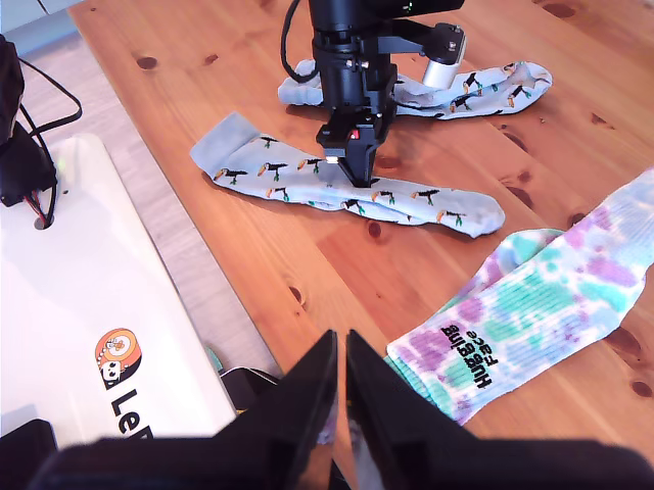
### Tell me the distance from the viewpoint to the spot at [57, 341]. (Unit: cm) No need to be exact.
39

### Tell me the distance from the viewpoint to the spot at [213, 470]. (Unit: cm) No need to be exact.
5

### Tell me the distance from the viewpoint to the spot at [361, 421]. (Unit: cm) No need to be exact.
10

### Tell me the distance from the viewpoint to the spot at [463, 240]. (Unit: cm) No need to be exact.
43

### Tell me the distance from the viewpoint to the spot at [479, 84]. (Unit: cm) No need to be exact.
50

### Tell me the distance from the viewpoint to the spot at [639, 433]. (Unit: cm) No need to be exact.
33

